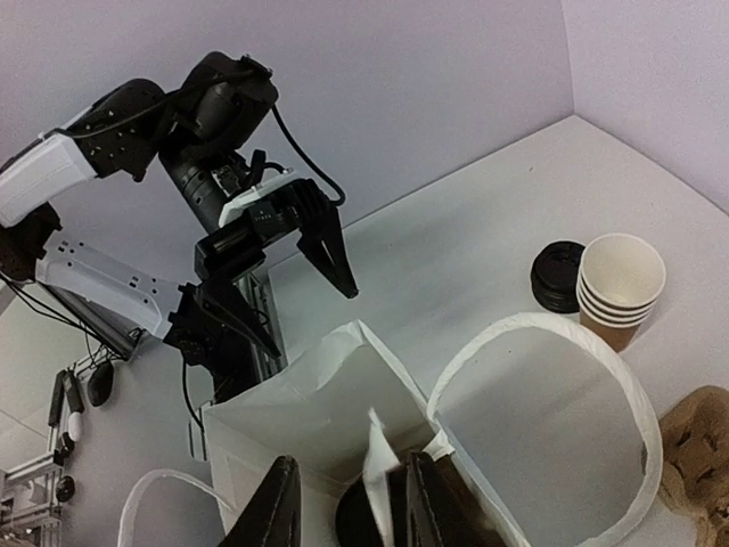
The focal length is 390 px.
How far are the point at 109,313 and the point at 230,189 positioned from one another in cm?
55.0

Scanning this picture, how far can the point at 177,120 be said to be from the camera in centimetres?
27.7

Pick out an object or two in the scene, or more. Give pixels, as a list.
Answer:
- dark-lidded cup [367,519]

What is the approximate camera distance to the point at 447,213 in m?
0.640

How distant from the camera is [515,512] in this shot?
0.322 m

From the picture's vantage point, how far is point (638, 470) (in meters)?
0.292

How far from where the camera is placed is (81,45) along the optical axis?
37.7 centimetres

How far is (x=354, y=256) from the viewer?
656 mm

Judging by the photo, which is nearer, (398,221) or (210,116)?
(210,116)

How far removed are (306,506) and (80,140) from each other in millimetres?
345

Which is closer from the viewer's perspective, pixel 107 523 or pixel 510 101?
pixel 107 523

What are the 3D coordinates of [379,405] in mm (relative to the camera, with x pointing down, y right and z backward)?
(88, 16, -253)

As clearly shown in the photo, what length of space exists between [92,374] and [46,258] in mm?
432

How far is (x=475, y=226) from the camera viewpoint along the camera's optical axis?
0.596m

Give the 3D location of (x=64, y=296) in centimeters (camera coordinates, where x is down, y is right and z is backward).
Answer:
(4.1, -52.8, -57.2)

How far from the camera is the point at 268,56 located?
0.482 m

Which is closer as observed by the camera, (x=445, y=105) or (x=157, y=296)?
(x=157, y=296)

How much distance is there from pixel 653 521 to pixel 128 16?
2.753ft
